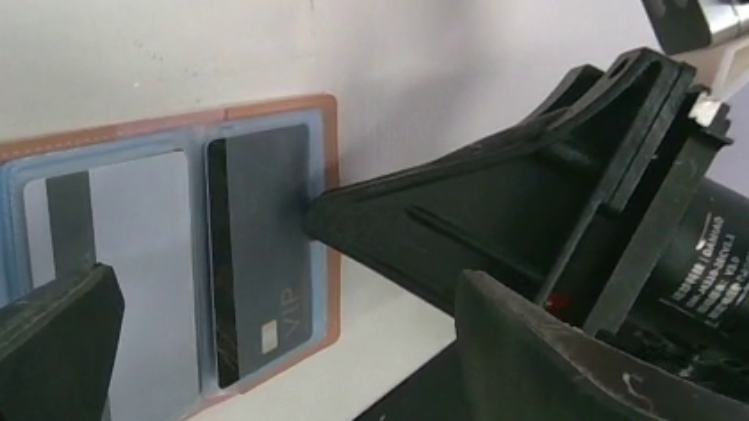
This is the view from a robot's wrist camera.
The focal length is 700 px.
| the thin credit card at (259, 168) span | 8.6 centimeters |
